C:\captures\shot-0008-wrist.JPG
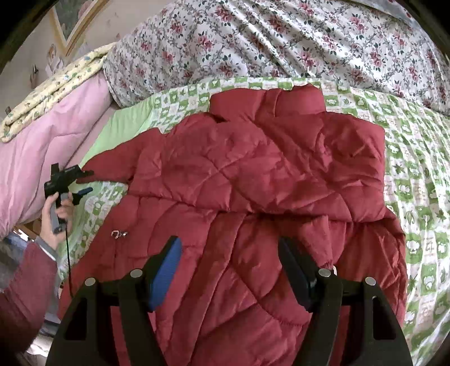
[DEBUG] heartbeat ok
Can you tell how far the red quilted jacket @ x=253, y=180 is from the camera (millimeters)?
Maybe 213mm.
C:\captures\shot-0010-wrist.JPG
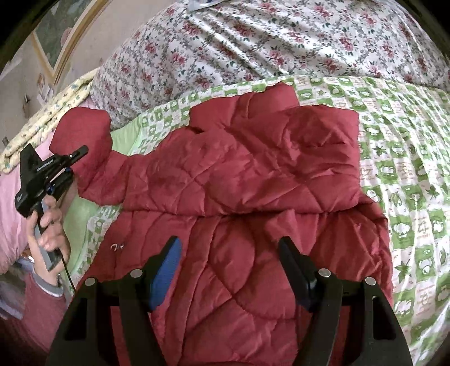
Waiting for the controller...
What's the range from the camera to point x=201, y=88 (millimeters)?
I'd say 460mm.
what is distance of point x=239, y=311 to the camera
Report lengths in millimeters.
Roughly 142mm from the viewpoint.
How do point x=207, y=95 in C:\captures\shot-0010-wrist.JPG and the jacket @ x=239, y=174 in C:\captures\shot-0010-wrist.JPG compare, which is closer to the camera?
Pretty sure it's the jacket @ x=239, y=174 in C:\captures\shot-0010-wrist.JPG.
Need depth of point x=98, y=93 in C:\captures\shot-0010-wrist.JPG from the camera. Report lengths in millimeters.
About 510mm from the camera.
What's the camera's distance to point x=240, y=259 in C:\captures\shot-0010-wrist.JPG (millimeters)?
It's 180mm away.
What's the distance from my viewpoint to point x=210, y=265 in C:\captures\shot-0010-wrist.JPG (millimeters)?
That's 193mm.
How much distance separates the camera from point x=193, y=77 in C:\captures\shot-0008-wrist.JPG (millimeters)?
Point x=193, y=77 in C:\captures\shot-0008-wrist.JPG sits about 446mm away.
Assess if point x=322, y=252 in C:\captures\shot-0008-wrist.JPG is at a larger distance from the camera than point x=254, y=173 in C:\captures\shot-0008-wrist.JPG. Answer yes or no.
No
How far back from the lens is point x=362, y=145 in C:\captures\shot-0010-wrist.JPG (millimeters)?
Point x=362, y=145 in C:\captures\shot-0010-wrist.JPG sits about 222mm away.
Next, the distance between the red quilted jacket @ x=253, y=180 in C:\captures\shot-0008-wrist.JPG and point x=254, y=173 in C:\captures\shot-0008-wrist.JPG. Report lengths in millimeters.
That's roughly 11mm.
